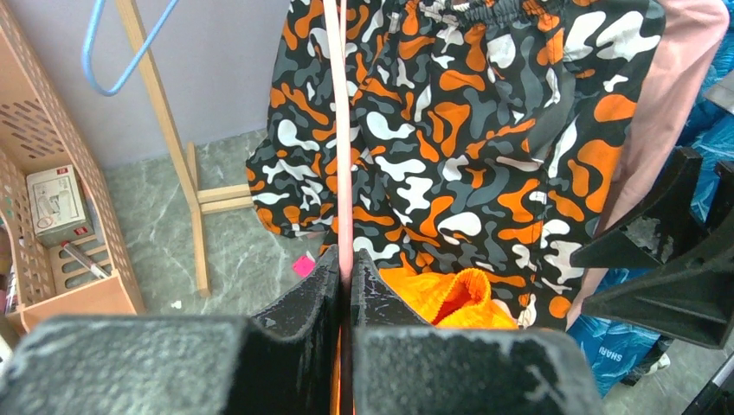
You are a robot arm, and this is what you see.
Q: Identify the one closer to the camera: the point at column 253, row 143 or the point at column 389, row 207.
A: the point at column 389, row 207
Q: Check whether the distance from the camera to the point at column 446, row 191 exceeds 20 cm.
A: Yes.
Q: Is it more than 20 cm from the camera to the point at column 316, row 35?
A: Yes.
